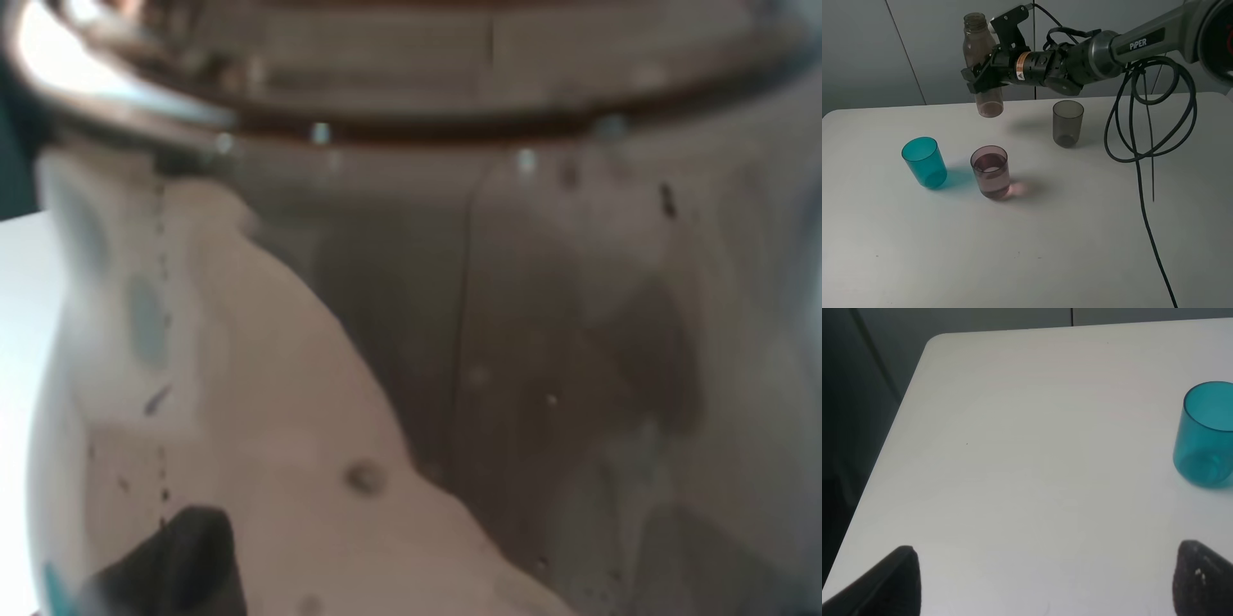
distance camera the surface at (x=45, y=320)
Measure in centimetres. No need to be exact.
The camera is 46 cm from the surface at (x=45, y=320).

